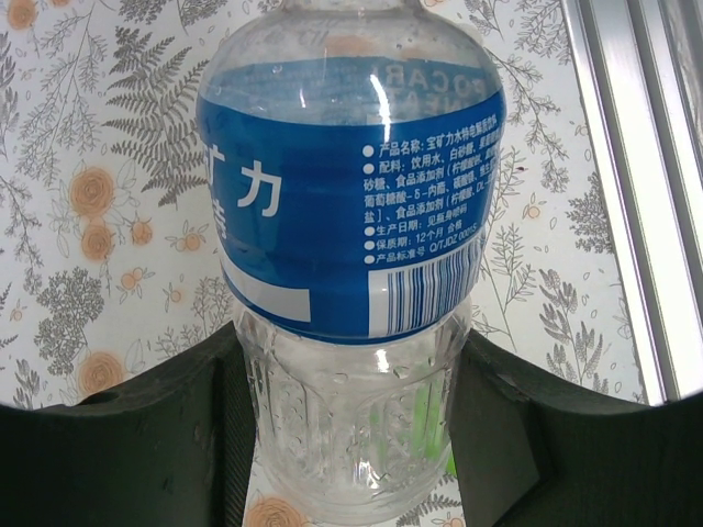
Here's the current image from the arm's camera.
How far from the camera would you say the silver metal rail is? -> 282 millimeters
